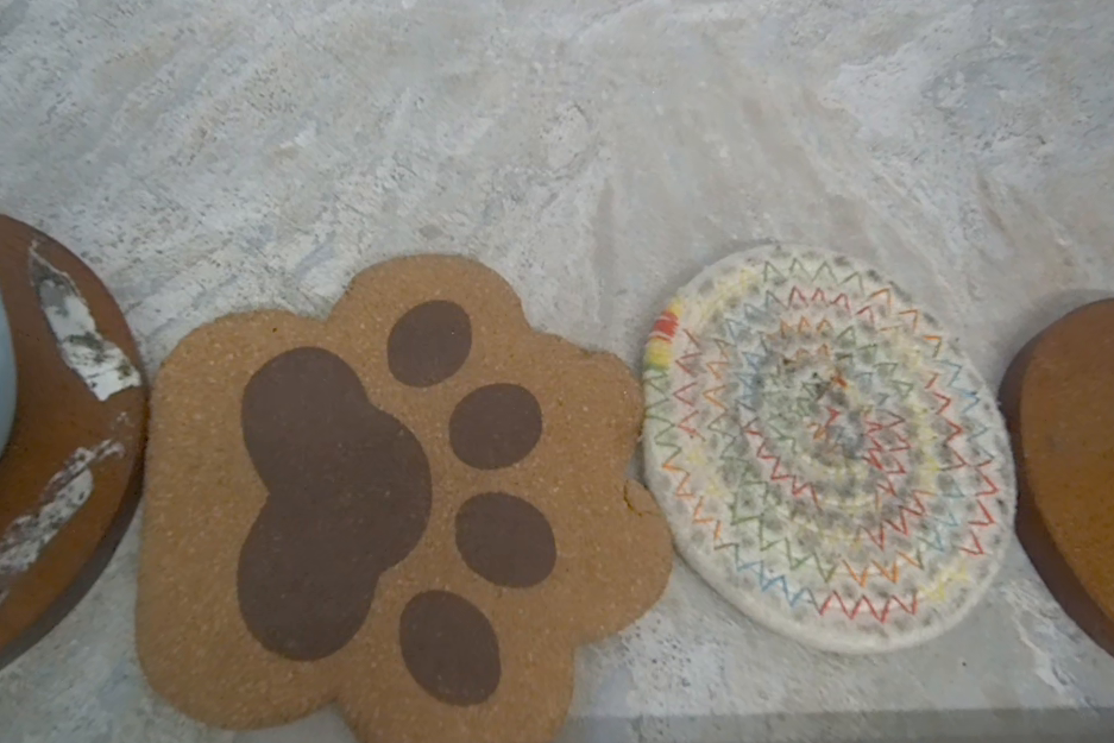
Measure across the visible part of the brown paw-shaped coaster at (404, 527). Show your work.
Physical size ≈ 12.0 cm
Edge pixels: (144, 502), (667, 528)
Size in pixels = √((667 − 144)² + (528 − 502)²) = 524 px
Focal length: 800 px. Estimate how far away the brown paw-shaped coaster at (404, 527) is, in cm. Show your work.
Distance = focal length × physical size / size in pixels = 800 × 12.0 / 524 = 18.3 cm
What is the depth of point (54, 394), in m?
0.177
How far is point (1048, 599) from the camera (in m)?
0.210
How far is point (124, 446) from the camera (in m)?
0.175
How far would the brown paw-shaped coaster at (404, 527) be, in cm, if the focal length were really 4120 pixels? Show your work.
Distance = focal length × physical size / size in pixels = 4120 × 12.0 / 524 = 94.4 cm
